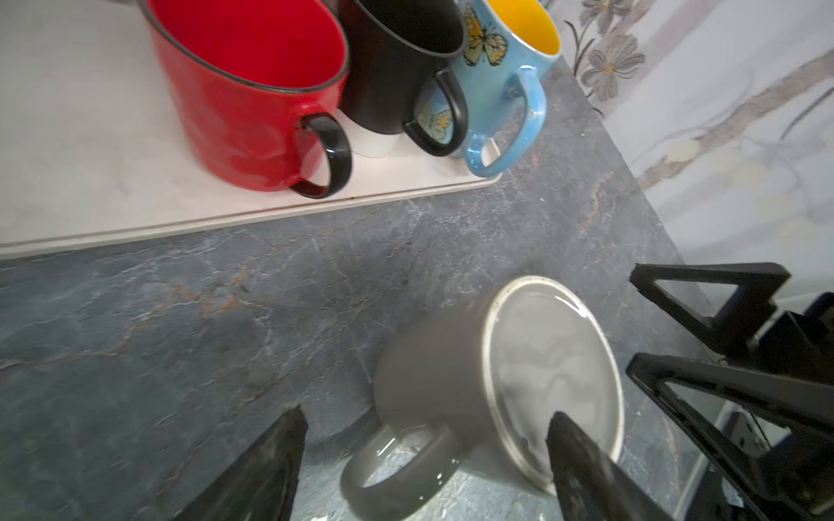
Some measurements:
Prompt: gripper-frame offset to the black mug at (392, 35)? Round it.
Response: left: 2cm / up: 12cm / forward: 13cm

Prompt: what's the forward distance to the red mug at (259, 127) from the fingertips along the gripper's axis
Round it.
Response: around 10cm

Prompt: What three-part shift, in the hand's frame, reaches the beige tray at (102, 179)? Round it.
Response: left: 18cm / up: 5cm / forward: 10cm

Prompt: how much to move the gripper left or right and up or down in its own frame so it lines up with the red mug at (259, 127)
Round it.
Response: left: 8cm / up: 8cm

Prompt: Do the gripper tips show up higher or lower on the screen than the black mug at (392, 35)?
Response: lower

